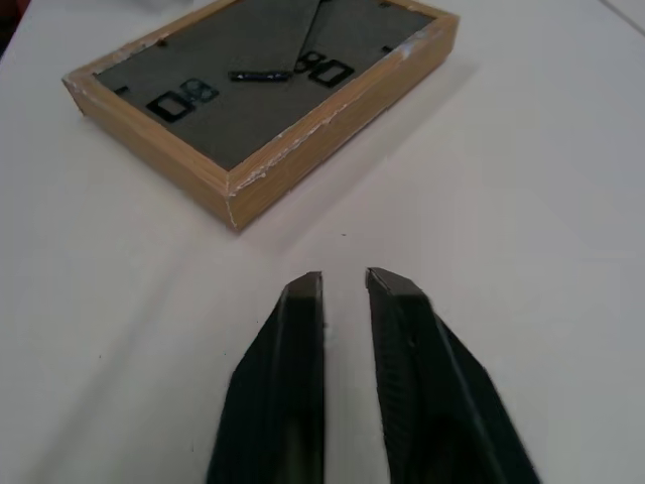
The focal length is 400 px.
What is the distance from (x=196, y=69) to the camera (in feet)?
0.621

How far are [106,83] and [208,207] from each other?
0.085 metres

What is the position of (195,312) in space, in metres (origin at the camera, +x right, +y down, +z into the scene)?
(-0.043, 0.025, 0.139)

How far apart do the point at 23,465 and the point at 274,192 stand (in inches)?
4.62

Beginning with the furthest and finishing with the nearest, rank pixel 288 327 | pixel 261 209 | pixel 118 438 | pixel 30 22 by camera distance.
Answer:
pixel 30 22 → pixel 261 209 → pixel 118 438 → pixel 288 327

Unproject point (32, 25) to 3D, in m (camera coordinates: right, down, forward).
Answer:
(-0.187, -0.142, 0.259)

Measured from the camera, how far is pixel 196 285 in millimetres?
145

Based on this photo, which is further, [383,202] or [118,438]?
[383,202]

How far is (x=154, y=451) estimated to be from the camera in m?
0.113

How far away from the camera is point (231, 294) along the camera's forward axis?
0.142 meters

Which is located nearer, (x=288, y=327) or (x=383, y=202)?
(x=288, y=327)

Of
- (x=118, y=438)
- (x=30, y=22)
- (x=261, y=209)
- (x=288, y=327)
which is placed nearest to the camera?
(x=288, y=327)

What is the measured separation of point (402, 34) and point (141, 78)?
0.128 metres

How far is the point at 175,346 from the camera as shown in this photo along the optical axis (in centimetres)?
13.1

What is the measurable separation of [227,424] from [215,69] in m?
0.172

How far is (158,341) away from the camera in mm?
133

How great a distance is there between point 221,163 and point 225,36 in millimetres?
96

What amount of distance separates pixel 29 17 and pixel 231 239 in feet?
0.802

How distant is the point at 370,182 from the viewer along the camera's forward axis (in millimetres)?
173

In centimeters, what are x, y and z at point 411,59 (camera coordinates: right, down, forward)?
(4.5, -8.7, 19.0)

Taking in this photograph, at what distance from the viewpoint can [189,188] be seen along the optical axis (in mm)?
161

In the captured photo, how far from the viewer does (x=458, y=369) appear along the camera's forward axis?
64mm
